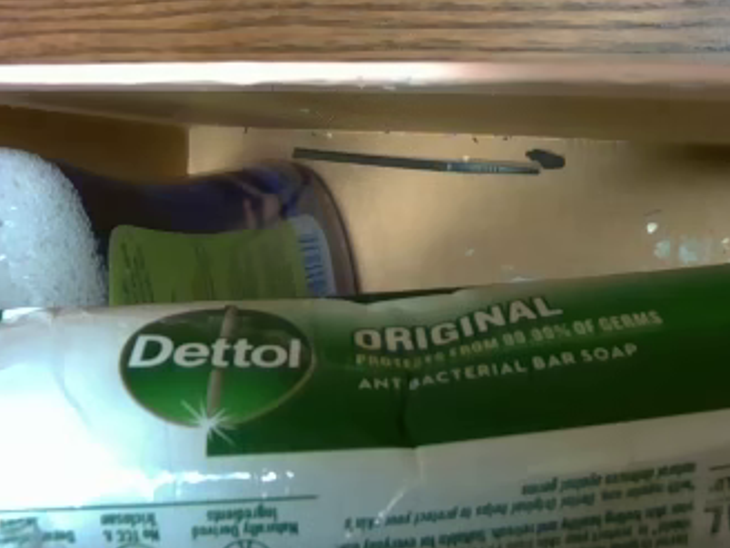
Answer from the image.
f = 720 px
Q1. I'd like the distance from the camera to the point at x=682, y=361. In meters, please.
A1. 0.062

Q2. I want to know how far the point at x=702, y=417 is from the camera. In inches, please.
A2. 2.3

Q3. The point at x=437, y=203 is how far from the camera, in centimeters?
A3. 18.7

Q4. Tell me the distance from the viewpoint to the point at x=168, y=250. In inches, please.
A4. 5.1

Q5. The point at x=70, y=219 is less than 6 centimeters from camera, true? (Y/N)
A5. N

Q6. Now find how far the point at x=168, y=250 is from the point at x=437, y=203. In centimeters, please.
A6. 7.9

